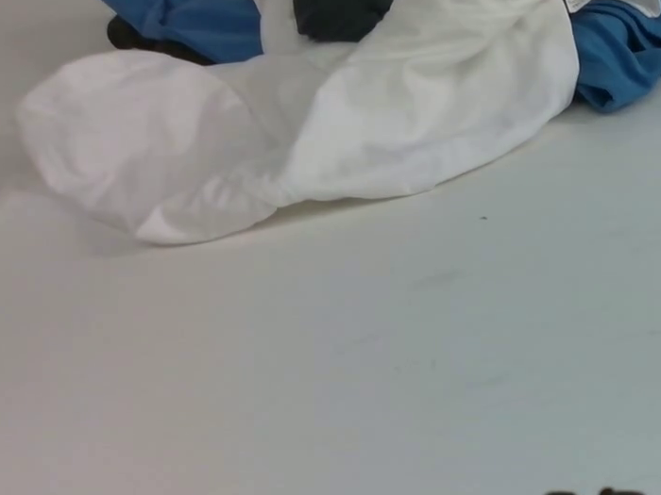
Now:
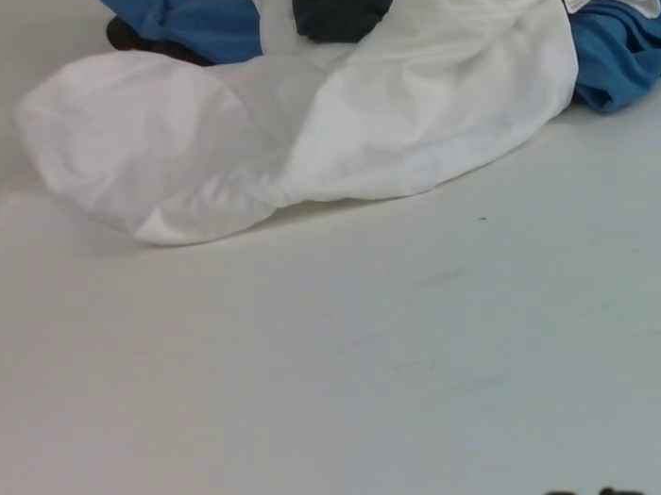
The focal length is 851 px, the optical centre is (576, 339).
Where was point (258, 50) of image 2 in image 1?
[259, 49]
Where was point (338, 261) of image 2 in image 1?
[334, 256]
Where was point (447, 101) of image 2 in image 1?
[448, 100]
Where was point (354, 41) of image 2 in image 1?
[355, 40]
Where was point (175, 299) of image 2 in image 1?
[178, 293]
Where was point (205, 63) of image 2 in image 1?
[206, 62]
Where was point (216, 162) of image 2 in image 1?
[217, 160]
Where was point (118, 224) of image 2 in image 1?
[119, 224]
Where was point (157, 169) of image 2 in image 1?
[160, 167]
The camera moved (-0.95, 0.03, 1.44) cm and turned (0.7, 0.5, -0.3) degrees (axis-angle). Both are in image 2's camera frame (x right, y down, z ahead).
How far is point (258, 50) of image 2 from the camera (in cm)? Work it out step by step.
Match in image 1: (259, 49)
Lens distortion: small
Without the rotation = (259, 49) rotated by (-0.7, -0.5, 0.3) degrees = (253, 58)
Shift in y = 58 - 50 = 8 px, too small to triangulate
Estimated depth ≈ 52.8 cm
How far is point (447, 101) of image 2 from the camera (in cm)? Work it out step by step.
Match in image 1: (448, 100)
Lens distortion: small
Without the rotation = (448, 100) rotated by (-0.7, -0.5, 0.3) degrees = (442, 110)
Shift in y = 110 - 101 = 9 px, too small to triangulate
Estimated depth ≈ 45.6 cm
